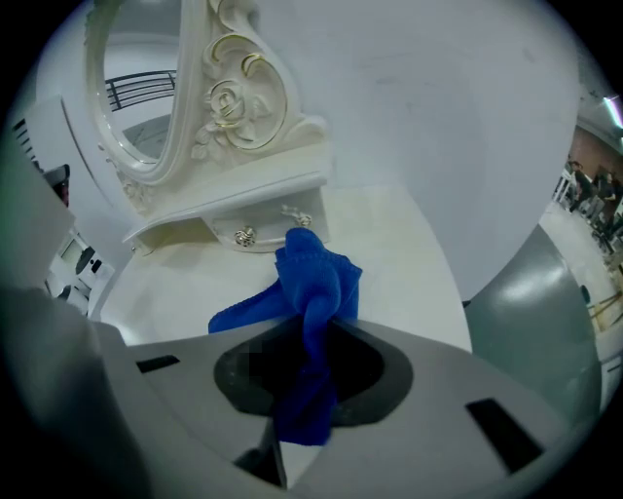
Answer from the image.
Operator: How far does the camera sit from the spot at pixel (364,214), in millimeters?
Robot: 192
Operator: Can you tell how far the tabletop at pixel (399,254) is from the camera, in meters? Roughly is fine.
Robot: 0.14
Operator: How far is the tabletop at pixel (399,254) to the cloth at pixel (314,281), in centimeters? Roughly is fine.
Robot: 10
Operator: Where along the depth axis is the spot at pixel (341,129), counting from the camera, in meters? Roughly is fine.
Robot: 0.18
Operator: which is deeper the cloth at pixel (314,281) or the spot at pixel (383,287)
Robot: spot at pixel (383,287)
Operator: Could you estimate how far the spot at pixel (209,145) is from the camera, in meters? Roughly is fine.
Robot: 0.20
